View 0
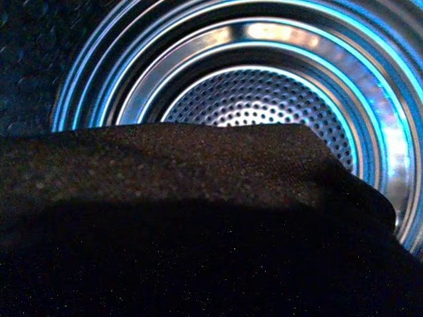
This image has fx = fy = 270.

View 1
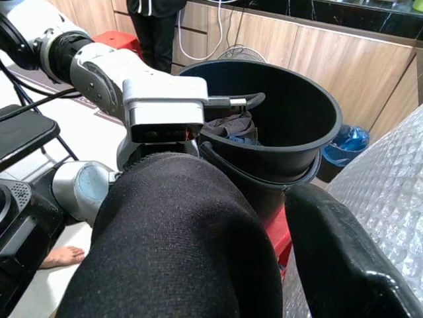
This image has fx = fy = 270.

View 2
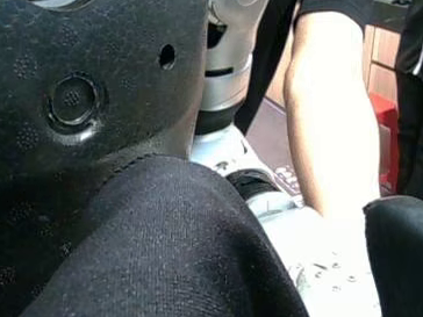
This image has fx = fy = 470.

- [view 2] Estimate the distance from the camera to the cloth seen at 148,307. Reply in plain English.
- I'd estimate 7.4 centimetres.
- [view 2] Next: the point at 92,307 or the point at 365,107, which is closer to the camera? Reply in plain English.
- Should be the point at 92,307.
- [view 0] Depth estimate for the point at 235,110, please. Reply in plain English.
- Somewhere near 42.6 centimetres.
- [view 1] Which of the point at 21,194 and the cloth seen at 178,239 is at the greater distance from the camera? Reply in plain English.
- Looks like the point at 21,194.
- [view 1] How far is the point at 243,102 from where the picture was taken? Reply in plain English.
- The camera is 17.4 centimetres from the point at 243,102.
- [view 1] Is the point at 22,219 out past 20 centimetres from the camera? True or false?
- true
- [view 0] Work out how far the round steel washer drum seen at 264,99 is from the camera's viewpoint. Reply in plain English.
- The depth is 41.2 centimetres.
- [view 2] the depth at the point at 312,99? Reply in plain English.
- Roughly 46.2 centimetres.
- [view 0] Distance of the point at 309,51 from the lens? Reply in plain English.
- Its depth is about 36.7 centimetres.
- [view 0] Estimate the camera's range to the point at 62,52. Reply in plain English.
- Depth: 35.9 centimetres.
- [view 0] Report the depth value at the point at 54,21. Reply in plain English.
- Roughly 32.9 centimetres from the viewpoint.
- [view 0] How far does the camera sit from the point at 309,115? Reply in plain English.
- 40.0 centimetres from the camera.
